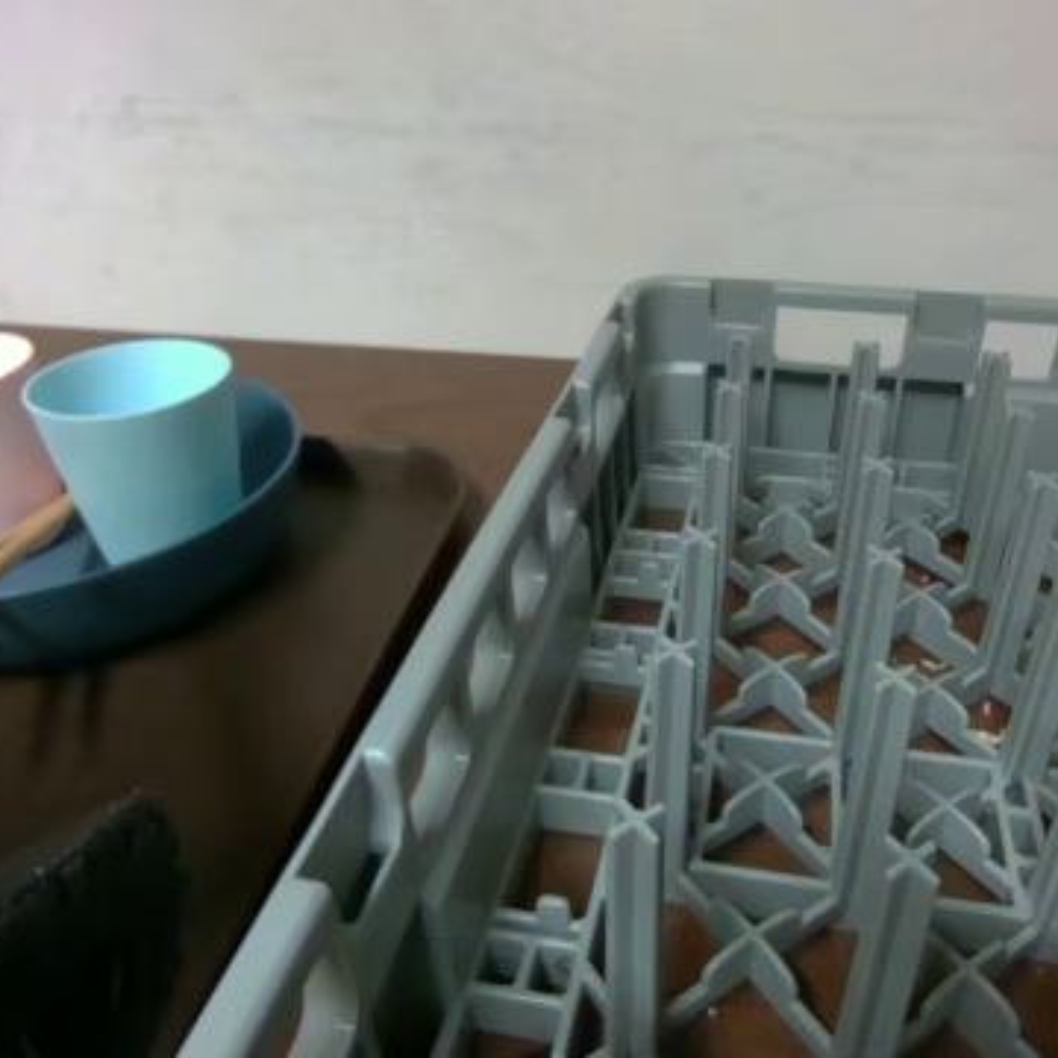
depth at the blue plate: 33.6 cm.
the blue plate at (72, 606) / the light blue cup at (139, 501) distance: 4.9 cm.
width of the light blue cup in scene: 6.9 cm.
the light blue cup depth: 36.5 cm.
